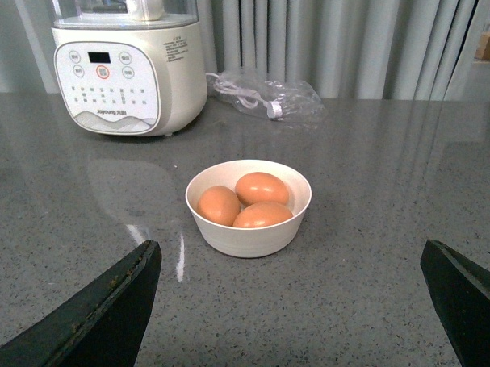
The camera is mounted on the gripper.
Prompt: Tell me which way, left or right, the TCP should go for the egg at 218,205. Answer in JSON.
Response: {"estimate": "left"}

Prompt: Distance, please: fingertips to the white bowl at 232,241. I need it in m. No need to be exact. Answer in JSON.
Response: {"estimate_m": 0.17}

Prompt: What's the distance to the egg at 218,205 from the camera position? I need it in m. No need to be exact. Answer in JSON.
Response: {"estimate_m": 0.29}

